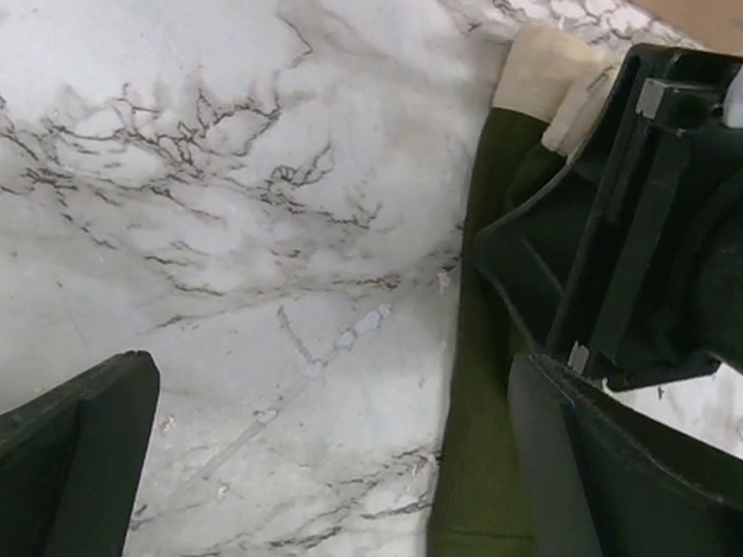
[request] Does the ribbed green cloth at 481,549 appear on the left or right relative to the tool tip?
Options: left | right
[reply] right
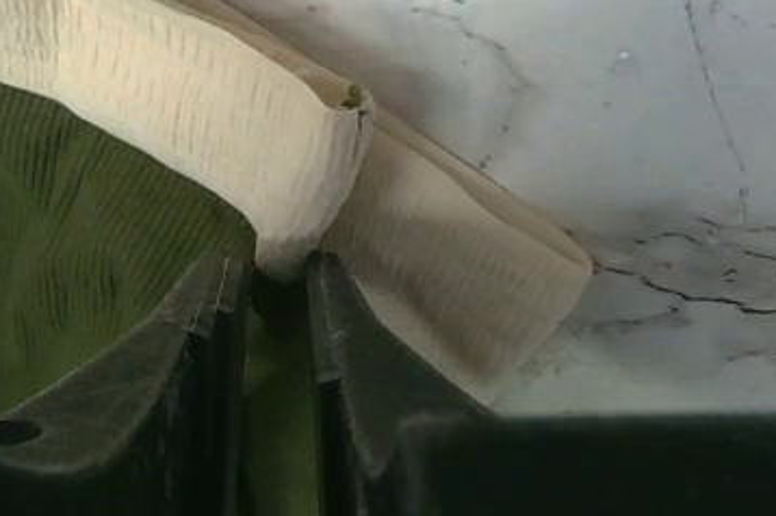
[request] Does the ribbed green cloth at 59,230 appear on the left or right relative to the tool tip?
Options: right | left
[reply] left
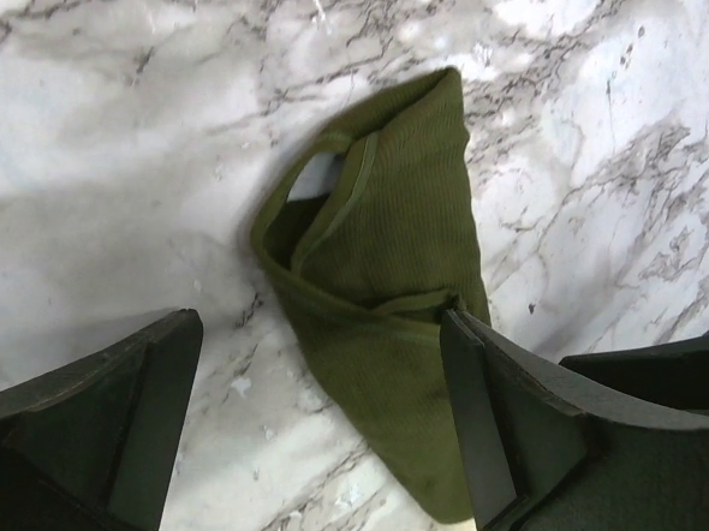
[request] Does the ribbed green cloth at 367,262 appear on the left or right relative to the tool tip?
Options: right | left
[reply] right
